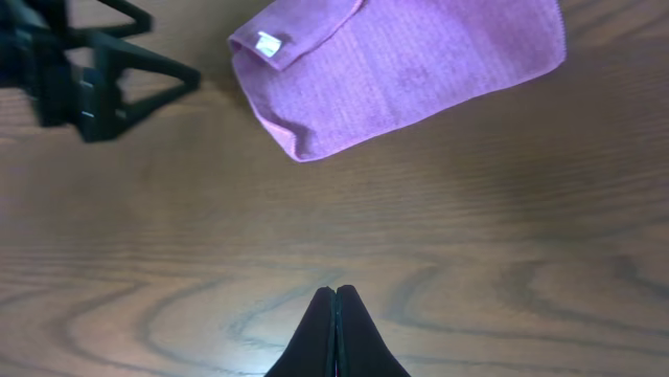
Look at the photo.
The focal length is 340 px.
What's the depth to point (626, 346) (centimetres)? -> About 24 centimeters
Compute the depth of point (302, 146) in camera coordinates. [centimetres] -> About 32 centimeters
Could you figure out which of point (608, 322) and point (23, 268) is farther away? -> Point (23, 268)
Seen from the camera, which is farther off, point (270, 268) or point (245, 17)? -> Point (245, 17)
